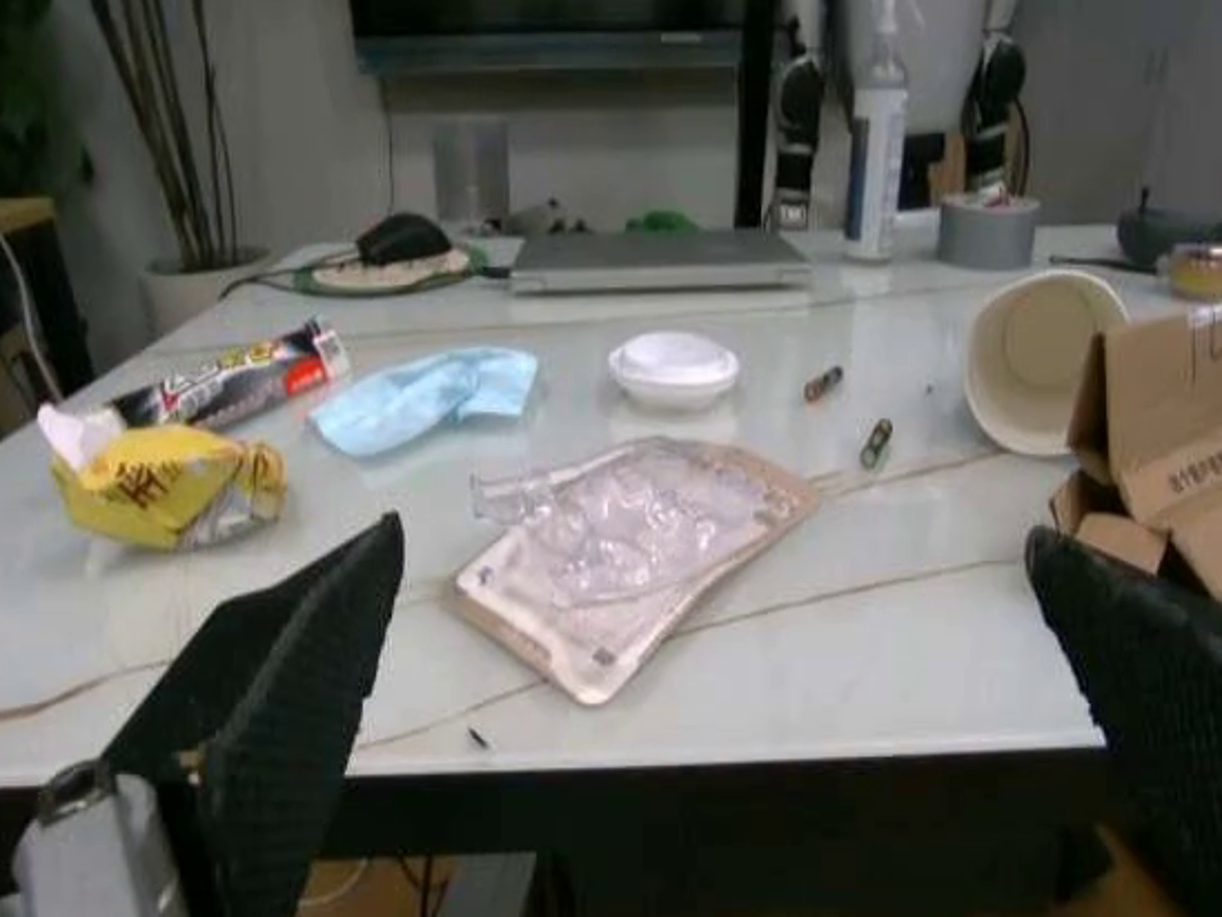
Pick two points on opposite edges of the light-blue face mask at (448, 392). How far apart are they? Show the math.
Actual size ≈ 14.8 cm
Edges: (316, 429), (535, 369)
Apparent size = √((535 - 316)² + (429 - 369)²) = 227 px
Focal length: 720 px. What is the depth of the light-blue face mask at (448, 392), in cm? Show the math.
Distance from the camera = focal length · actual size / apparent size = 720 · 14.8 / 227 = 46.9 cm
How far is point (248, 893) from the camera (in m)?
0.07
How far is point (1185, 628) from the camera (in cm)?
8.9
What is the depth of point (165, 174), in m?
2.15
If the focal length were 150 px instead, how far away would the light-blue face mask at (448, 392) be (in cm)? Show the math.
Distance from the camera = focal length · actual size / apparent size = 150 · 14.8 / 227 = 9.8 cm
